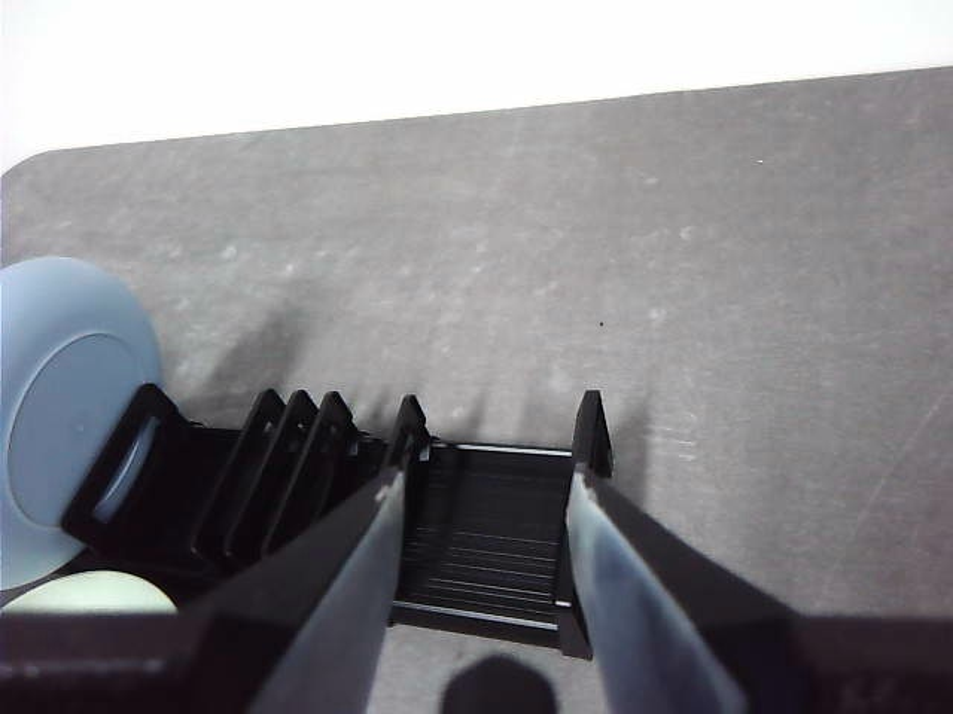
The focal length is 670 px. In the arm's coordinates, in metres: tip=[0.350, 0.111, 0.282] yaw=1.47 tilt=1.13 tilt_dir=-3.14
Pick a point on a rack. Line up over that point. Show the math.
Rack: at (477, 537)
Where the gripper would land: below the image
Error right in the image ≈ -0.057 m
Error up in the image ≈ 0.131 m
Image right, in the arm's axes = (cos(yaw), sin(yaw)) = (cos(1.47), sin(1.47)) = (0.101, 0.995)
Image up, in the arm's axes = (-sin(yaw), cos(yaw)) = (-0.995, 0.101)
Move = error right × image right + error up × image up = -0.057 × (0.101, 0.995) + 0.131 × (-0.995, 0.101) = (-0.136, -0.043) m
Target = tip + move = (0.350, 0.111) + (-0.136, -0.043) = (0.214, 0.068) m
Length of the move = √((-0.136)² + (-0.043)²) = 0.143 m
Lined up before the move (within 0.02 m)? 0.143 ≥ 0.02, so no
